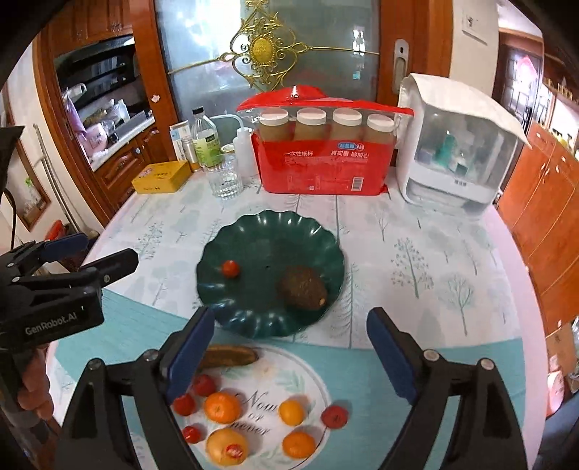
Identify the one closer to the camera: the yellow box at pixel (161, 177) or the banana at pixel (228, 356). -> the banana
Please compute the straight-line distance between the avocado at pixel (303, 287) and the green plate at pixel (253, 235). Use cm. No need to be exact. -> 17 cm
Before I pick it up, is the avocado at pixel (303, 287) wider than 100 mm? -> nope
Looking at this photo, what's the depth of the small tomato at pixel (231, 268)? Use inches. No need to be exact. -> 14 in
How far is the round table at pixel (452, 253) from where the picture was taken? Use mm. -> 363 mm
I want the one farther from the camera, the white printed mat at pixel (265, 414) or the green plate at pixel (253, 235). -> the green plate
